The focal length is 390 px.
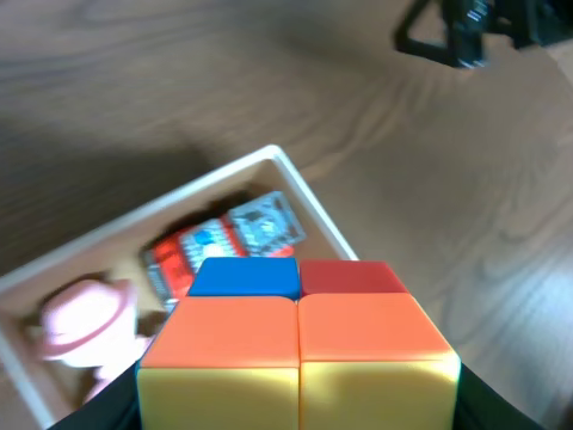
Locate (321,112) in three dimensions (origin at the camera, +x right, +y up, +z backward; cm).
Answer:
(3.9, 11.2, -42.7)

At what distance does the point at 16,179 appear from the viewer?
0.290 meters

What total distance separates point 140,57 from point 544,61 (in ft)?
2.212

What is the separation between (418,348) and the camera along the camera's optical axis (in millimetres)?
62

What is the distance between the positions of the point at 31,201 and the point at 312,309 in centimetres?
29.0

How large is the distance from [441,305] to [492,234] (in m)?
0.131

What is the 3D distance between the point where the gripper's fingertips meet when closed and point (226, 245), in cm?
16.7

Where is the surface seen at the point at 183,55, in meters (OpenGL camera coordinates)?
(-0.102, 0.157, -0.383)

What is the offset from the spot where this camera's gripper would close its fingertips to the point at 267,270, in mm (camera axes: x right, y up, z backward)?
(-5, 21, 2)

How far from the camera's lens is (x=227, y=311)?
7.5cm

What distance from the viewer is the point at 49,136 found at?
0.309 m

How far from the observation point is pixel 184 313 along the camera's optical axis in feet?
0.242

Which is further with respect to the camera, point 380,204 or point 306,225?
point 380,204

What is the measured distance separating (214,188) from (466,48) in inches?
6.73

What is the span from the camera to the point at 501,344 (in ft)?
1.366

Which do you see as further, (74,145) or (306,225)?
(74,145)

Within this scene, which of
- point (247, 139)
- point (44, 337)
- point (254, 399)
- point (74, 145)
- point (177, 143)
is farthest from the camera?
point (247, 139)

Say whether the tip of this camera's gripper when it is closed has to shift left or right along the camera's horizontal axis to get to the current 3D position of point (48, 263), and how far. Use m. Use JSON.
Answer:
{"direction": "left", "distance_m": 0.119}

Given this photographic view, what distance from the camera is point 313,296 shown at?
0.263 feet

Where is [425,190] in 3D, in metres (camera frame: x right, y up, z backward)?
(0.162, 0.029, -0.448)

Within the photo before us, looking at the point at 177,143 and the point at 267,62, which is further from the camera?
the point at 267,62

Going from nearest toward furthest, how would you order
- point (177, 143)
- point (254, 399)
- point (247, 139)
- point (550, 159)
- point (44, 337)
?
point (254, 399) < point (44, 337) < point (177, 143) < point (247, 139) < point (550, 159)

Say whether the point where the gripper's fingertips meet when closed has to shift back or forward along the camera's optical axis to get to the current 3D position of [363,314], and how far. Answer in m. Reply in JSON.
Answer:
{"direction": "back", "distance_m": 0.022}

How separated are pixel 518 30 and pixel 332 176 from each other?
0.222 meters

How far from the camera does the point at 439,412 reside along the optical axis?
2.42 inches

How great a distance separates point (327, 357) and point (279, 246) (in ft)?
0.672

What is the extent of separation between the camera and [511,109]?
574 mm
